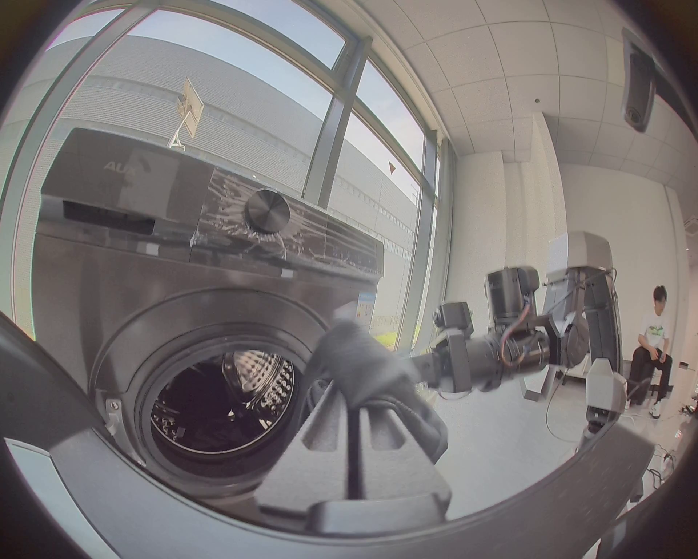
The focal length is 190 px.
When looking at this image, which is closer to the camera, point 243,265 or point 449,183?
point 243,265

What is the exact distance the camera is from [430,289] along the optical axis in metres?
2.040

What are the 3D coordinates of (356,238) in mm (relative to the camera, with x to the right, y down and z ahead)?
(15, -80, 371)

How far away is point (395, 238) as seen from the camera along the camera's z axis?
172.4 cm

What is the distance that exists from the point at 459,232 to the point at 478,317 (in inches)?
42.33

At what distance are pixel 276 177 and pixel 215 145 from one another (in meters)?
0.331

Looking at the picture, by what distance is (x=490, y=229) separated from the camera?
1.932m

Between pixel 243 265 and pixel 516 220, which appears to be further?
pixel 516 220

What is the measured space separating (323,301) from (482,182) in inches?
110.14

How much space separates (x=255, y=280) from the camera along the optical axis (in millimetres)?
233

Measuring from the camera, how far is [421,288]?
6.483 ft

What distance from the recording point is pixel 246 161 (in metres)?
0.727

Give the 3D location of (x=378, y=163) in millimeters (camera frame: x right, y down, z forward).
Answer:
(242, -960, 1417)

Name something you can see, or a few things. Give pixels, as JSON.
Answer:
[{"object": "cloth", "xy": [364, 368]}]

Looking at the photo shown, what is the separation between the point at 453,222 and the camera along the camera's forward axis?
2206 millimetres

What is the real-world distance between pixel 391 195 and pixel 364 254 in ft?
4.770

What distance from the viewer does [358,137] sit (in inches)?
47.96

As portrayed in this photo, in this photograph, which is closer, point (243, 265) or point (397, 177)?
point (243, 265)
